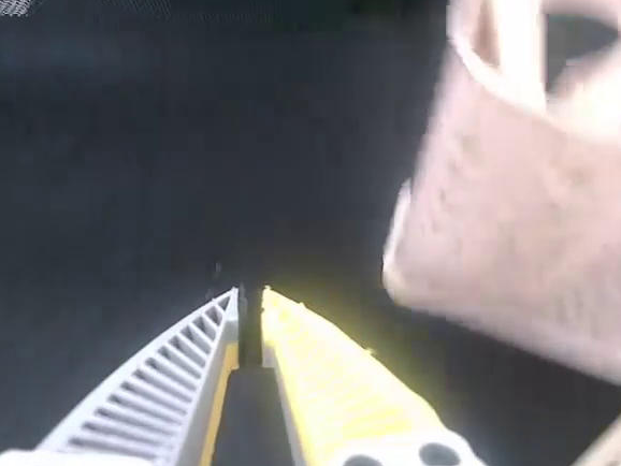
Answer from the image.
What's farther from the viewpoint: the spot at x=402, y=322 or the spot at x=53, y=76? The spot at x=53, y=76.
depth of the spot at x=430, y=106 33.5 centimetres.
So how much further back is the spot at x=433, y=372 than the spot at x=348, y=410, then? 16.4 centimetres.
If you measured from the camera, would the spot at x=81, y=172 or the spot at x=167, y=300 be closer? The spot at x=167, y=300.
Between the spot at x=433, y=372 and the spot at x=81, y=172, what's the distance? 24.6 centimetres.
